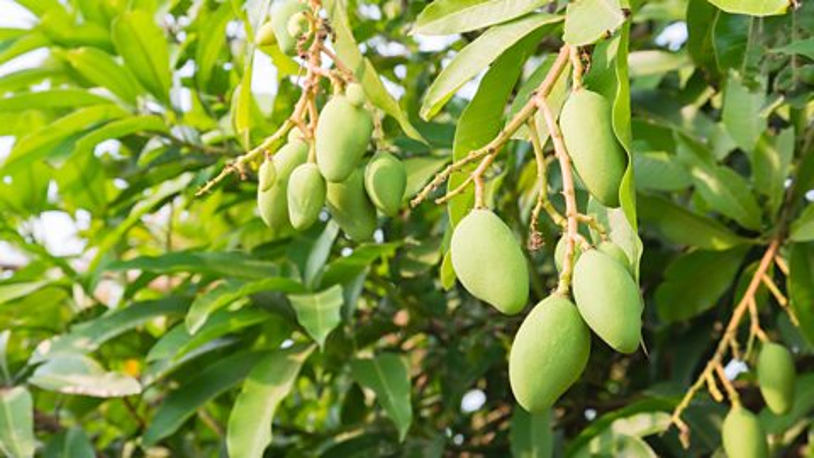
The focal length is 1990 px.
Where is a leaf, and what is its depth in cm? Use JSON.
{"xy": [479, 58], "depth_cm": 169.8}
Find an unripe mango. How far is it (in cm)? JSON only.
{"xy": [548, 353], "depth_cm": 152.3}
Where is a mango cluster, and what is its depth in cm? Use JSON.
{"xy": [331, 173], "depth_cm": 167.0}
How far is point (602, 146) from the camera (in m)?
1.548
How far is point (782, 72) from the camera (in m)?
2.127
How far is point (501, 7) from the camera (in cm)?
171.4
